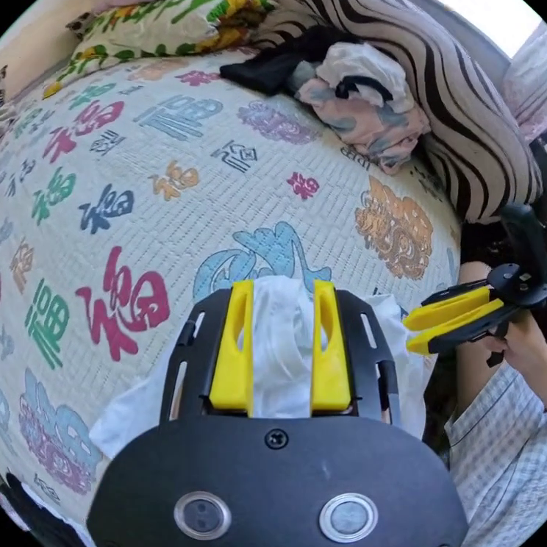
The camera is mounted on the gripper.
**Question:** How far would I have to move to get from point (209, 245) to point (107, 246) in a straight line in centimetres? Digits only.
**Answer:** 16.4

**Question:** distance camera point (107, 246)
Measure in centimetres. Digits only.
**Answer:** 25.5

**Question:** From the camera, how far is point (209, 245) in centimetres? Digits only.
**Answer:** 28.7

**Question:** Looking at this photo, what's the depth of point (280, 268) in centimetres? Digits only.
**Answer:** 29.7

**Question:** How much farther from the viewer is point (149, 114) than point (300, 443) in centimetres? Digits only.
**Answer:** 30.6

**Question:** How distant is point (376, 191) from point (280, 268) in centimetres? Digits only.
**Answer:** 28.9

**Question:** Relative to the camera, is point (259, 444) nearer than point (376, 191)? Write 1 for yes and 0 for no.
**Answer:** 1

